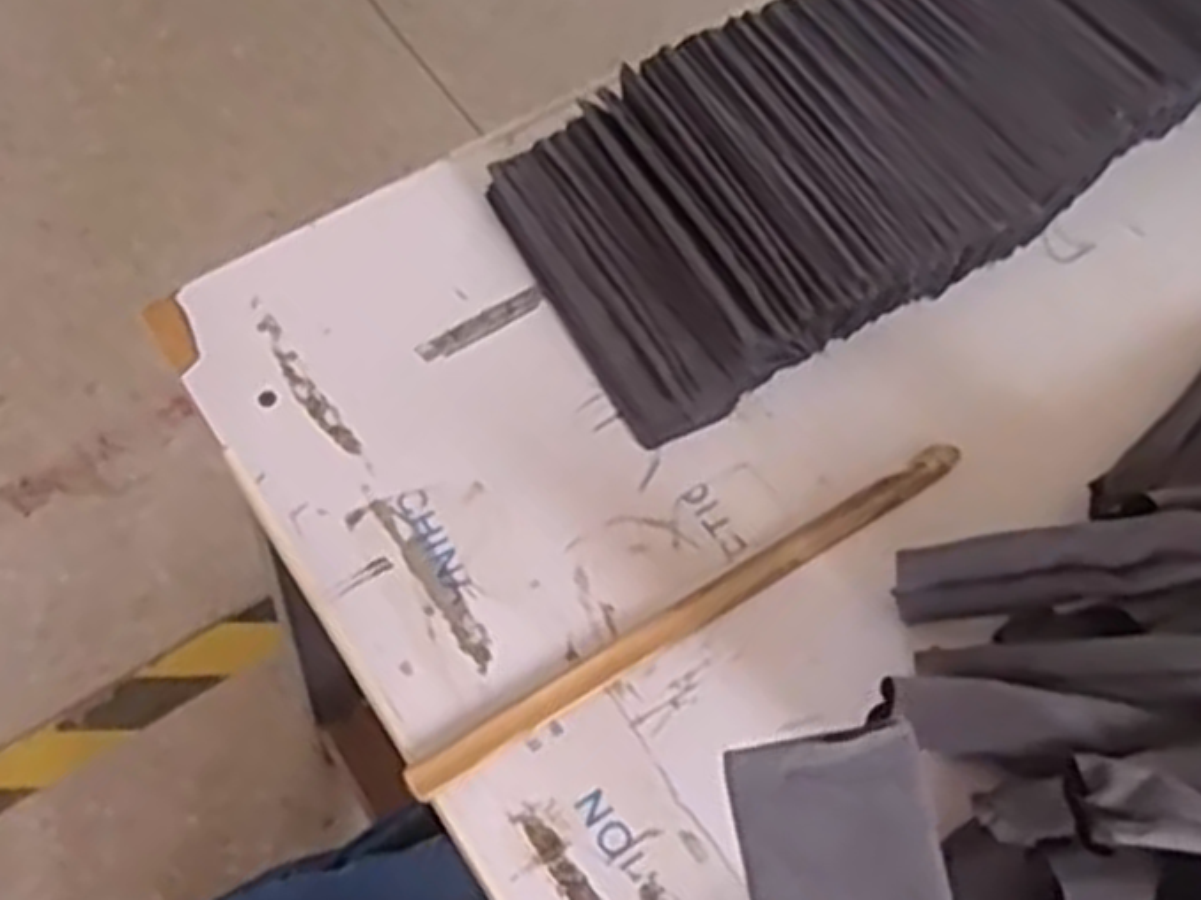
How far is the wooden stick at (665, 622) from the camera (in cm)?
52.5
